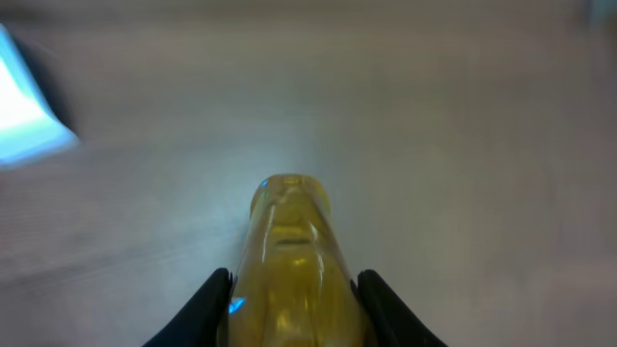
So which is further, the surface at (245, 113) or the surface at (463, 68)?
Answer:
the surface at (463, 68)
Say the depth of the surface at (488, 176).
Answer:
42 cm
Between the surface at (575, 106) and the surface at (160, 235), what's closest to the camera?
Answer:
the surface at (160, 235)
